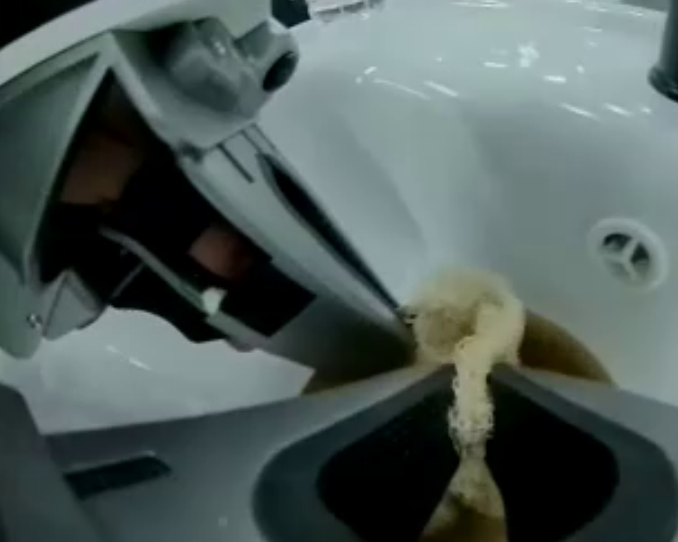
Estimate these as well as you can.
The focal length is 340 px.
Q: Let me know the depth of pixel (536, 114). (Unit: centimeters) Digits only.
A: 9.5
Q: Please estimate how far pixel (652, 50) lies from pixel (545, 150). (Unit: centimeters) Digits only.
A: 7.2
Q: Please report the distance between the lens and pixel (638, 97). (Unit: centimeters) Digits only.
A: 7.0
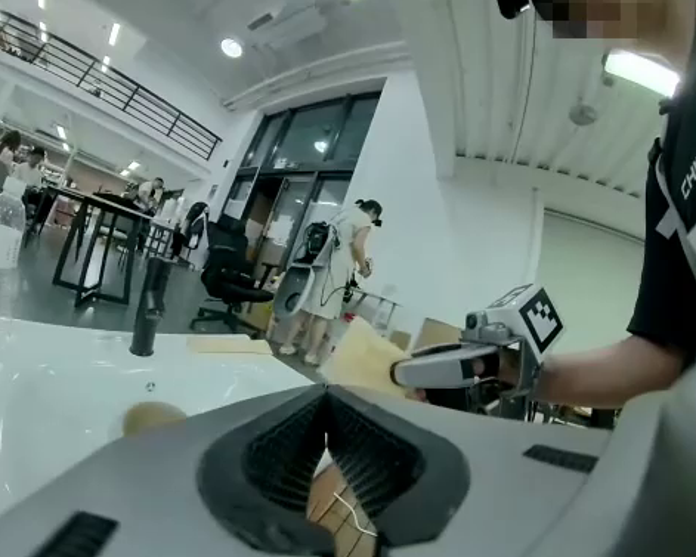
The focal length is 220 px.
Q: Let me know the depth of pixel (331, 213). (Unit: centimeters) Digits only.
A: 353.6
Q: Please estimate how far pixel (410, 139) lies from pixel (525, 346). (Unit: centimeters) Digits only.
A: 333.3
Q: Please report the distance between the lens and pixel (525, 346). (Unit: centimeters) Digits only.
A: 18.8
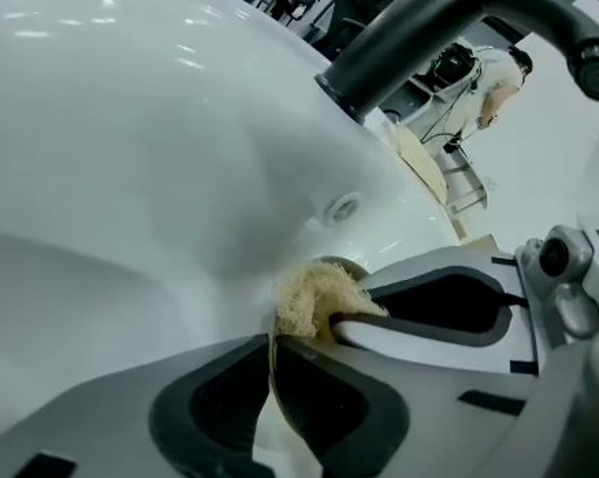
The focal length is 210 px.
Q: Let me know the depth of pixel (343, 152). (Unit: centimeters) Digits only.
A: 11.7
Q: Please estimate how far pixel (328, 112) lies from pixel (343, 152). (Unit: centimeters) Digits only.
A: 2.4
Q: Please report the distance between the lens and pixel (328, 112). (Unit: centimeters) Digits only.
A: 10.7
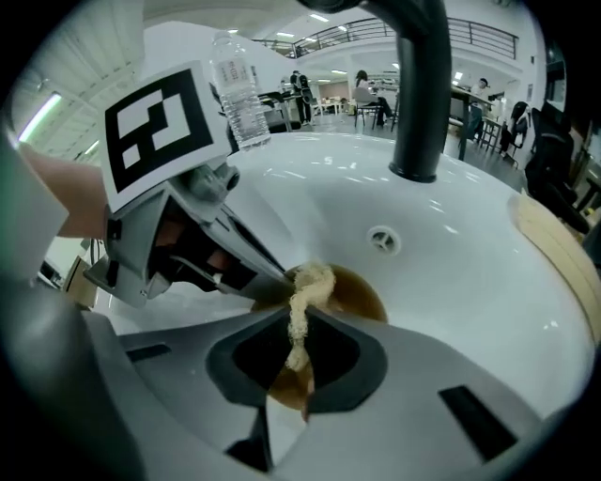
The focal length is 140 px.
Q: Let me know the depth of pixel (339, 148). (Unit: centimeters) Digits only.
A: 14.8
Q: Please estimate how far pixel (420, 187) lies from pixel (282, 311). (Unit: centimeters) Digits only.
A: 14.0
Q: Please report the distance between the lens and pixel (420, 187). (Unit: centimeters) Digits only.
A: 8.8
